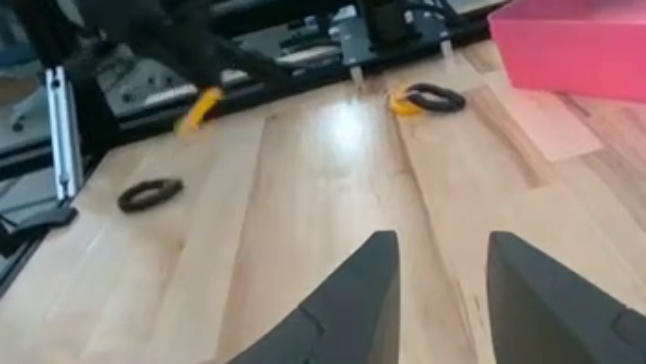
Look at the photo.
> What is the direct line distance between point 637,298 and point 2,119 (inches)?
192 inches.
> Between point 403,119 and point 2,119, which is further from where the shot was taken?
Point 2,119.
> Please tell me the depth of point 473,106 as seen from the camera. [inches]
21 inches.
